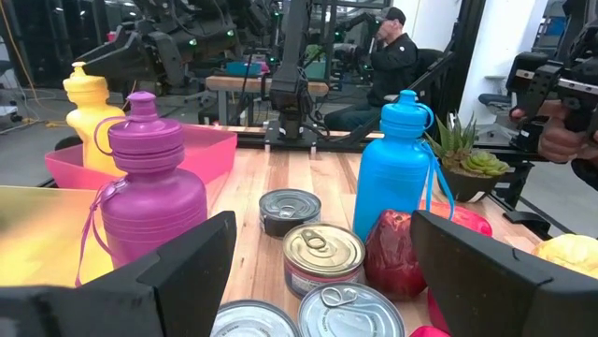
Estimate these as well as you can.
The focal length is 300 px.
How far must the jaws travel forward to reach the level of the can near 322,248, in centimetres?
17.5 cm ahead.
How far must the jaws travel forward to reach the level of the yellow bottle near 86,88, in centimetres?
29.7 cm ahead.
How far must the jaws travel forward to reach the level of the purple bottle near 152,205, in centimetres?
8.2 cm ahead.
How far must the jaws travel forward to reach the level of the blue bottle near 399,163, in centimetres?
20.0 cm ahead.
How far left or right should I steer the arm to line up with the yellow bottle near 86,88, in centimetres?
Close to 28.5 cm left.
Report the can near 322,248's offset above or below the gripper's aim line in the gripper's own frame. Use centimetres.
Offset is 12.9 cm down.
Estimate how far the purple bottle near 152,205 sits to the left or right of the gripper tips. Use centimetres.
Estimate: 10.8 cm left.
